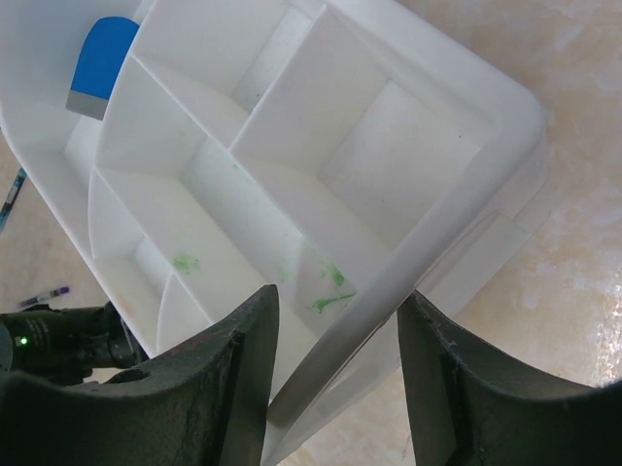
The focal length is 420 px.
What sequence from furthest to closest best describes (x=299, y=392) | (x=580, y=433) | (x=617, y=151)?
(x=617, y=151), (x=299, y=392), (x=580, y=433)

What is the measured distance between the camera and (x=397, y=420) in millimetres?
367

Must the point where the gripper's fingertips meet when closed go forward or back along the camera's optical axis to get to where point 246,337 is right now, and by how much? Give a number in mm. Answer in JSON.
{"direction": "back", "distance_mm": 50}

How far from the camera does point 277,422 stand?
0.440 ft

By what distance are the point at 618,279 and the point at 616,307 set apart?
21 mm

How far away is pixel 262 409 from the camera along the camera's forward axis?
0.12 meters

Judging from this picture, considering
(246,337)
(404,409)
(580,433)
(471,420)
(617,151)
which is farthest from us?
(404,409)

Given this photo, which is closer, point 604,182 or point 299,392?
point 299,392

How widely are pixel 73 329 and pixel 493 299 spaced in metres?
0.35

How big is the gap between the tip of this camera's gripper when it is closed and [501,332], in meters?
0.24

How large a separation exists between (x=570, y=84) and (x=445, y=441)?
326 mm

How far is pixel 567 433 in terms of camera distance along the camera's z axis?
4.1cm

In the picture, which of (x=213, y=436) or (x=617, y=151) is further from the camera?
(x=617, y=151)

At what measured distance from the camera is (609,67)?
29.2 cm

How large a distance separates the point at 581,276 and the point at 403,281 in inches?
9.80

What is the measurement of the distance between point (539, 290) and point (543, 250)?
0.103 feet

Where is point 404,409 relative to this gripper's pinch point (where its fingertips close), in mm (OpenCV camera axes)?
(73, 135, 216)

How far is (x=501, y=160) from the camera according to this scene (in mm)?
111

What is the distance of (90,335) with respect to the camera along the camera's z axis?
0.38m

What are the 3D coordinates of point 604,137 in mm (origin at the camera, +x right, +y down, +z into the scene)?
(219, -72, 293)

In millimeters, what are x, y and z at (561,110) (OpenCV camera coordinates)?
(194, -96, 308)

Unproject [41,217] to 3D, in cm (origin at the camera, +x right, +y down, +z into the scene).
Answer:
(-39.2, -2.2, 64.8)

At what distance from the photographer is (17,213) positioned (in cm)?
68.1

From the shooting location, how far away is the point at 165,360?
8.5 cm

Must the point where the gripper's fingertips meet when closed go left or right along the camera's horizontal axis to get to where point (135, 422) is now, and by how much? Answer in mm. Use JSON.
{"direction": "left", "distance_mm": 29}

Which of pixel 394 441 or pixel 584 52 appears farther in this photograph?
pixel 394 441

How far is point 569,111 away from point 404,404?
0.28 metres
